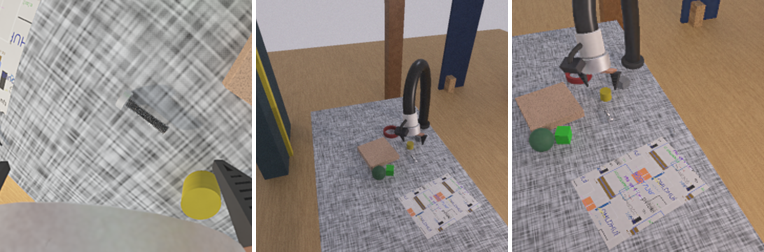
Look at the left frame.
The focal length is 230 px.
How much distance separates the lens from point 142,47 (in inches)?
8.02

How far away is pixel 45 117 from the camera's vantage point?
26.0cm

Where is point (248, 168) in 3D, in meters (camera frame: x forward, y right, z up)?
(0.211, 0.124, -0.044)

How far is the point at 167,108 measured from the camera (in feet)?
0.71

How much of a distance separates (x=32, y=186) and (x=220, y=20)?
309 millimetres

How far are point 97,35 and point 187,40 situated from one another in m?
0.09

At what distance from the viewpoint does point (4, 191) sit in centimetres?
159.0

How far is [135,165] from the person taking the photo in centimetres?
24.7

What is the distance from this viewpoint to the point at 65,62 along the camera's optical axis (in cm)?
23.0

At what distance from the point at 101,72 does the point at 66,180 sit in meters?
0.14

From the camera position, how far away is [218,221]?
242 millimetres

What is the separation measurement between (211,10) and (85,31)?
12.0 centimetres

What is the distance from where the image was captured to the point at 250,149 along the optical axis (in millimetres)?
204

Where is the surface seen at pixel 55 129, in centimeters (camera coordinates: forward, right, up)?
(26.2, -8.2, -0.4)

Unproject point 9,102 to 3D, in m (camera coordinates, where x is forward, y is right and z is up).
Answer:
(0.271, -0.148, 0.030)

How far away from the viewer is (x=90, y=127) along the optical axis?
0.25 metres
